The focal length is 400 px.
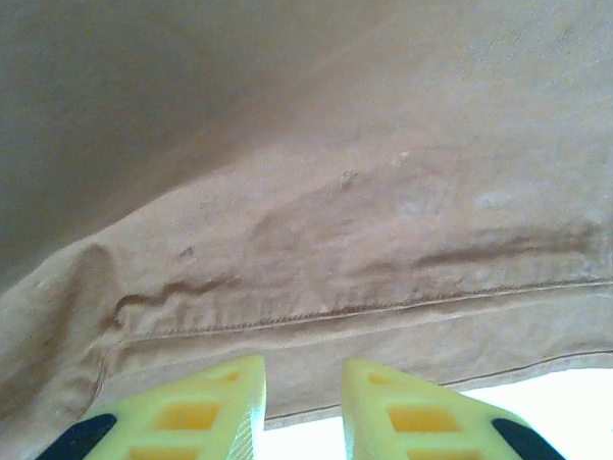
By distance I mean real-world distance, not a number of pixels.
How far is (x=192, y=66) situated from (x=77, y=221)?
2.64 inches

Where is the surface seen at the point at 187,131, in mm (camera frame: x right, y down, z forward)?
(-41, -34, 137)

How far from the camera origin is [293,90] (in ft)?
0.46

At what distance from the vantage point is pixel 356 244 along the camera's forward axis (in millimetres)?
168

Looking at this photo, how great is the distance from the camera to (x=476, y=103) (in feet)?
0.52

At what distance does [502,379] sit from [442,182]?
0.417 ft

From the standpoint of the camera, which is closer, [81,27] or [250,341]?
[81,27]

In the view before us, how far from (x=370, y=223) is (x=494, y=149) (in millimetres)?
61

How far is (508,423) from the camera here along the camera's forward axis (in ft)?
0.21

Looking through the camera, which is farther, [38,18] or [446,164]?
[446,164]

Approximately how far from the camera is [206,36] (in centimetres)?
12.8

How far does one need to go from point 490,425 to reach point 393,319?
12.6 centimetres

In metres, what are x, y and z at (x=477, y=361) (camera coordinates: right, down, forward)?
(0.090, 0.069, 0.212)

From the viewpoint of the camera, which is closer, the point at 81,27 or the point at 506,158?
the point at 81,27

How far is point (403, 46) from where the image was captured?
0.472 ft

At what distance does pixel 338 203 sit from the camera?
16.0cm

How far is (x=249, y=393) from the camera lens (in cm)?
7.2

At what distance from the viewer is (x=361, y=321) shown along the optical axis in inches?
7.22

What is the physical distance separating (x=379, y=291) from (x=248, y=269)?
6.0cm

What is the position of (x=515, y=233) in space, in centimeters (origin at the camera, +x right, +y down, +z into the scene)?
(9.7, 0.1, 18.6)
